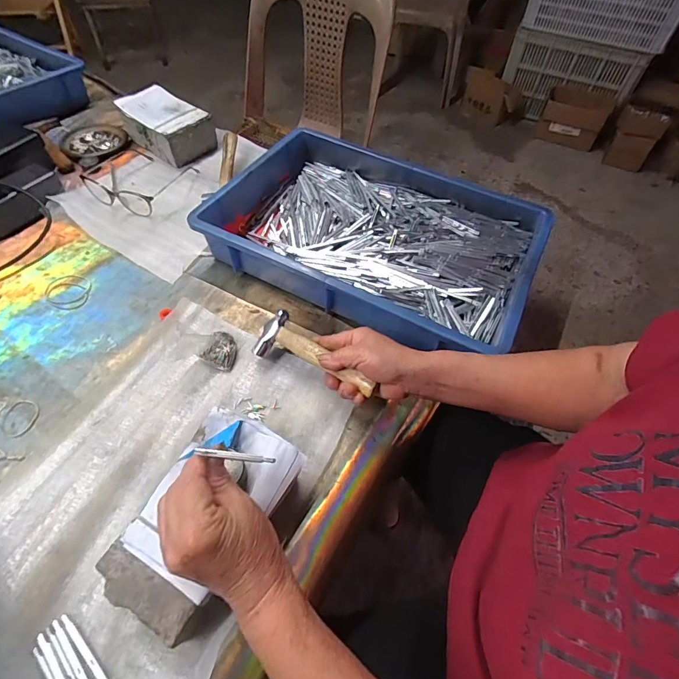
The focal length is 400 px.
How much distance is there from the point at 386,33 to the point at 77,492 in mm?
937

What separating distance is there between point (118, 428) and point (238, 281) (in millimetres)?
242

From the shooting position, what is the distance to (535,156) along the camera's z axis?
4.938 feet

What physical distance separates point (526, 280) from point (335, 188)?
326mm

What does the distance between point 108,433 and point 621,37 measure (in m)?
1.820

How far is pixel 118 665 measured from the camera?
0.327 m

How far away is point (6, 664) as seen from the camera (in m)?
0.320

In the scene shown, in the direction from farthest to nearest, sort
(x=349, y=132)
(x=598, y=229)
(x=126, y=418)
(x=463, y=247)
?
(x=349, y=132)
(x=598, y=229)
(x=463, y=247)
(x=126, y=418)

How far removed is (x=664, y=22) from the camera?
3.914 feet

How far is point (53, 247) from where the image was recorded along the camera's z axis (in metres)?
0.572

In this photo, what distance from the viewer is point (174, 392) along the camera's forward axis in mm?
453

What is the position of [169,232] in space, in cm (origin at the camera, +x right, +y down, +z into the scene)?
(-25.2, -16.1, 58.6)

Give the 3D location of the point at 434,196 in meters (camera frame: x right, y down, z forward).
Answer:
(0.146, -0.220, 0.592)

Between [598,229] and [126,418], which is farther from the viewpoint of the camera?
[598,229]

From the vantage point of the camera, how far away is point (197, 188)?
64.1 centimetres

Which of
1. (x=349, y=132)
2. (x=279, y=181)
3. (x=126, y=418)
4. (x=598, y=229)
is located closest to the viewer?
(x=126, y=418)

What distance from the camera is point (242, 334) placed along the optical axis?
0.506 m

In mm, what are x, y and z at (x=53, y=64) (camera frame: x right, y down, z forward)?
(-568, -550, 764)

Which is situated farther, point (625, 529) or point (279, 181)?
point (279, 181)

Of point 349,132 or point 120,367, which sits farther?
point 349,132

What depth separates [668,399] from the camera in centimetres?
23.6

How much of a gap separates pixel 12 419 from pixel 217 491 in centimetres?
29.0

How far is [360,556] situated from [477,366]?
2.015 feet
